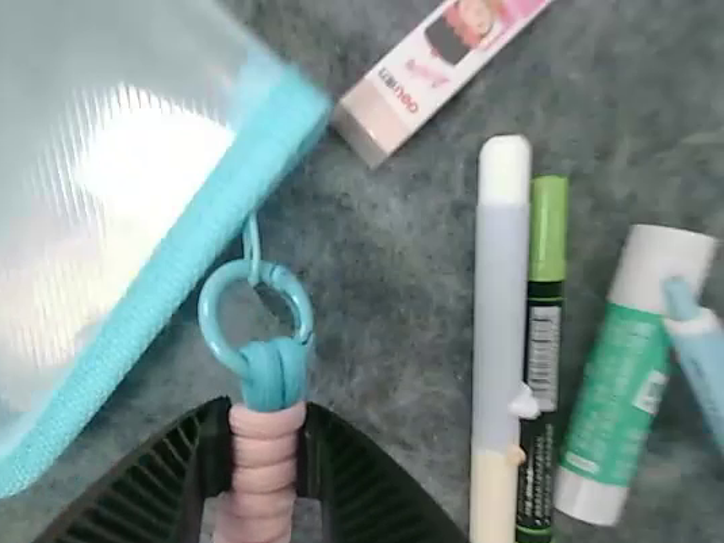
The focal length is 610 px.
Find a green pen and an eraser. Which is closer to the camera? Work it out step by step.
Green pen: pixel (540, 354), depth ≈ 16.8 cm
Eraser: pixel (439, 61), depth ≈ 14.1 cm
Depths: 14.1 < 16.8
Closer to the camera: eraser
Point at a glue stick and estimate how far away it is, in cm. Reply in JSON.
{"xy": [623, 378], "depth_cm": 16.2}
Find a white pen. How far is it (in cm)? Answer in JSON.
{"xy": [502, 340], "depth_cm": 16.6}
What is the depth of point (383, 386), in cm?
17.5
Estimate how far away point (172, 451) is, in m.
0.11
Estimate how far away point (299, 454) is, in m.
0.12
